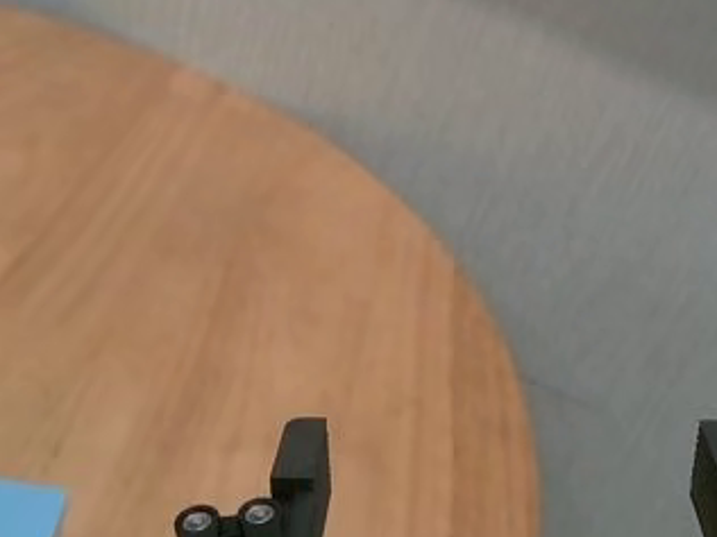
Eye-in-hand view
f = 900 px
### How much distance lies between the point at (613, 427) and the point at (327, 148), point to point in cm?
About 27.6 centimetres, straight-line.

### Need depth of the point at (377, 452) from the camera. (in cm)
Close to 36.2 centimetres.

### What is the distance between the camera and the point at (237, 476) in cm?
I'd say 33.4 centimetres.

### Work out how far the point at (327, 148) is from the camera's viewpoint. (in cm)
Depth: 56.7 centimetres.

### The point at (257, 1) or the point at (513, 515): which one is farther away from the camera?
The point at (257, 1) is farther.

